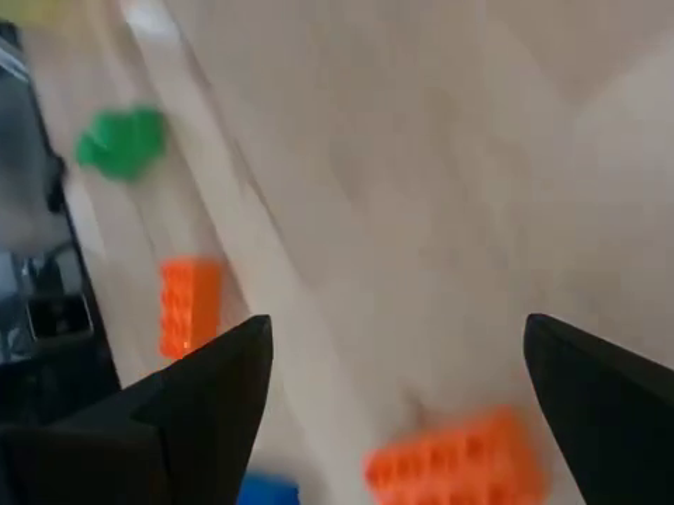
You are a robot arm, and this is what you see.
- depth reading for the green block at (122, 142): 30.5 cm
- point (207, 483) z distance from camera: 7.2 cm
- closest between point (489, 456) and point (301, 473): point (489, 456)
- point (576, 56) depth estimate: 14.4 cm
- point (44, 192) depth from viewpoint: 46.8 cm
